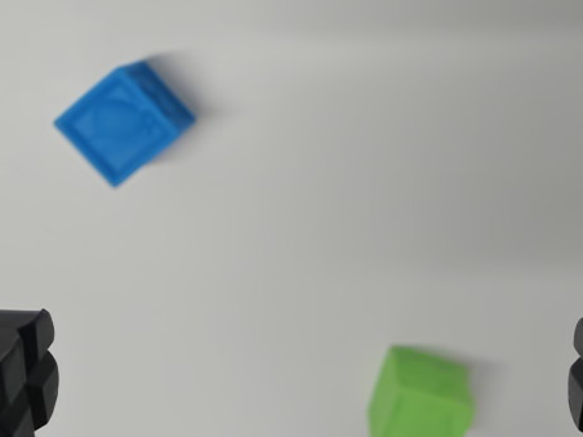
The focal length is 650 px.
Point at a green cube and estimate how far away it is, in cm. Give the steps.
Position in the image: (422, 407)
Edge pixels: (373, 396), (469, 427)
Apparent size = sqrt((469 - 373)^2 + (427 - 396)^2) = 101 px
True size: about 6.9 cm
Distance from the camera = focal length * true size / apparent size = 650 * 6.9 / 101 = 44.4 cm
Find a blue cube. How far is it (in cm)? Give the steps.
Position in the image: (129, 117)
Edge pixels: (84, 156), (165, 86)
Apparent size = sqrt((165 - 84)^2 + (156 - 86)^2) = 107 px
True size: about 6.9 cm
Distance from the camera = focal length * true size / apparent size = 650 * 6.9 / 107 = 41.9 cm
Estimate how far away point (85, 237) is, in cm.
46.5
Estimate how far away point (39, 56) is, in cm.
43.9
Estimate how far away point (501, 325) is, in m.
0.474
